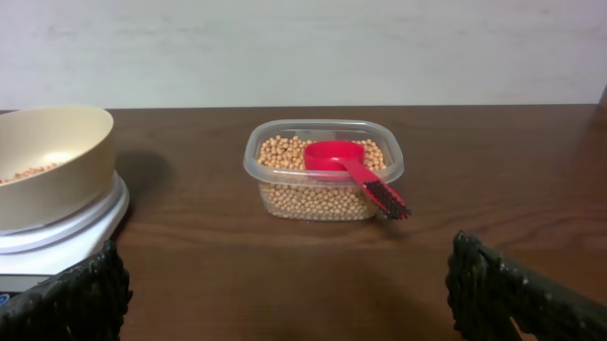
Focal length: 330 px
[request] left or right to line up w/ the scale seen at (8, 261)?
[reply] left
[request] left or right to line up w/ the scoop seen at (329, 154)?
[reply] right
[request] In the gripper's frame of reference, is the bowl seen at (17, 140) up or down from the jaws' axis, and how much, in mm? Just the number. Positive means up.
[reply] -63
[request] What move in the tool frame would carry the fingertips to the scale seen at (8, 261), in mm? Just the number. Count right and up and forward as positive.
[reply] -241, -131, 148
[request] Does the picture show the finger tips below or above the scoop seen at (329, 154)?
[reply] below
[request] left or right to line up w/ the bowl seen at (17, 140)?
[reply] left
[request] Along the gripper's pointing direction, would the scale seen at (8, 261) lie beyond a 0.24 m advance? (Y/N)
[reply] N
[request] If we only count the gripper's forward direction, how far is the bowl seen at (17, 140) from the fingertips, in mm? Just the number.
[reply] 265
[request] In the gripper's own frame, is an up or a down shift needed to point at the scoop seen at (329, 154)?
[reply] down
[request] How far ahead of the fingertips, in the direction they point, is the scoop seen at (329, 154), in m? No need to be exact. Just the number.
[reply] 0.26
